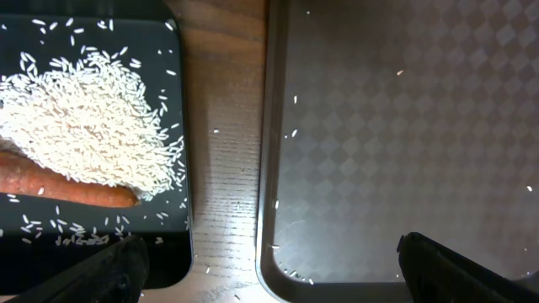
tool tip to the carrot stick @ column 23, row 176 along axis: 8.1 centimeters
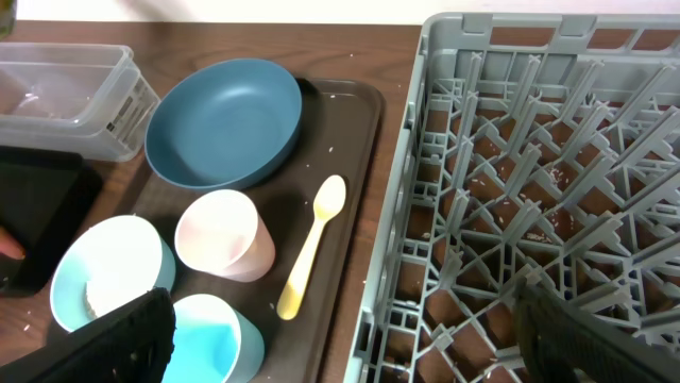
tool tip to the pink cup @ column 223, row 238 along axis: 21.9 centimeters
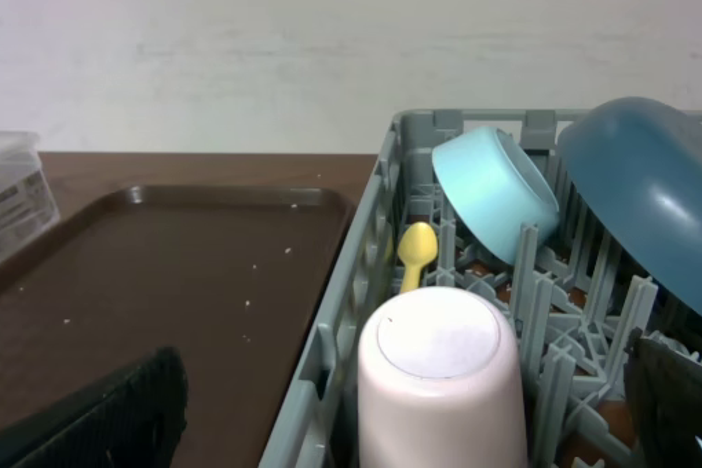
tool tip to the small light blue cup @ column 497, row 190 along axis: 22.2 centimeters
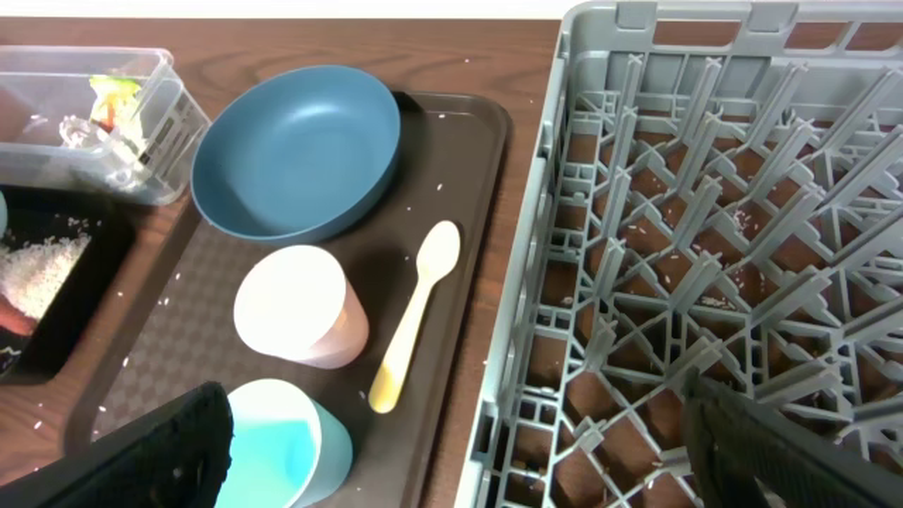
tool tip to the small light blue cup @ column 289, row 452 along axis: 16.7 centimeters
